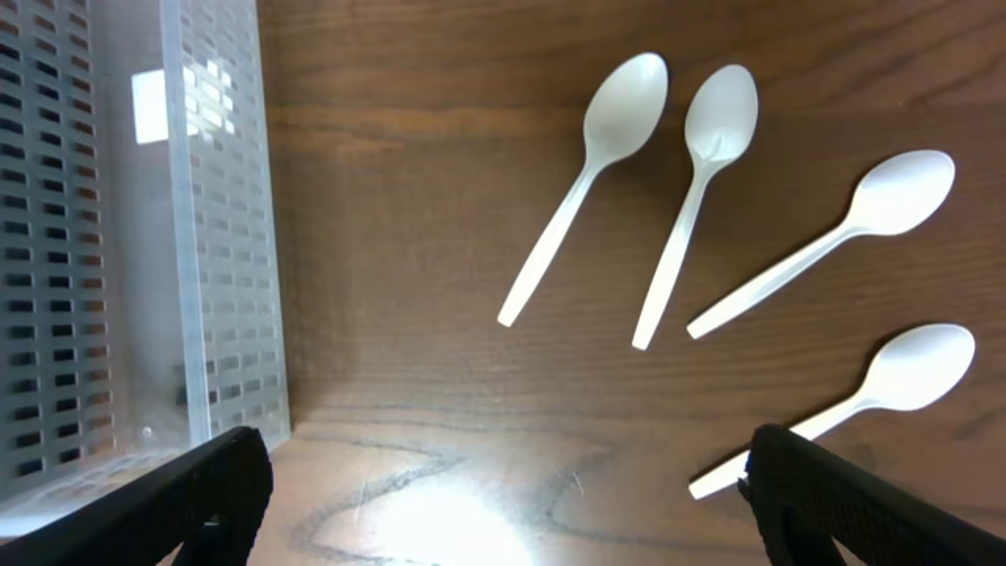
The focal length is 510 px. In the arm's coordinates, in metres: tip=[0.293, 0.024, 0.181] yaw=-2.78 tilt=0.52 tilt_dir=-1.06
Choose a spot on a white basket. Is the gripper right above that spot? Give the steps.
White basket: at (142, 338)
Spot straight below the gripper: (529, 374)
Error right in the image ≈ -0.231 m
Error up in the image ≈ 0.018 m
Image right, in the arm's axes = (cos(yaw), sin(yaw)) = (cos(-2.78), sin(-2.78)) = (-0.935, -0.354)
Image up, in the arm's axes = (-sin(yaw), cos(yaw)) = (0.354, -0.935)
Move = error right · image right + error up · image up = -0.231 · (-0.935, -0.354) + 0.018 · (0.354, -0.935) = (0.222, 0.065) m
Target = tip + move = (0.293, 0.024) + (0.222, 0.065) = (0.515, 0.089) m
Length of the move = √(0.222² + 0.065²) = 0.231 m
Lined up (within 0.02 m)? 0.231 ≥ 0.02, so no
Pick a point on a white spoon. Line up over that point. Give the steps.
White spoon: at (920, 363)
Spot straight below the gripper: (529, 374)
Error right in the image ≈ 0.205 m
Error up in the image ≈ 0.008 m
Image right, in the arm's axes = (cos(yaw), sin(yaw)) = (cos(-2.78), sin(-2.78)) = (-0.935, -0.354)
Image up, in the arm's axes = (-sin(yaw), cos(yaw)) = (0.354, -0.935)
Move = error right · image right + error up · image up = 0.205 · (-0.935, -0.354) + 0.008 · (0.354, -0.935) = (-0.189, -0.080) m
Target = tip + move = (0.293, 0.024) + (-0.189, -0.080) = (0.104, -0.056) m
Length of the move = √((-0.189)² + (-0.080)²) = 0.205 m
Lined up before the move (within 0.02 m)? 0.205 ≥ 0.02, so no
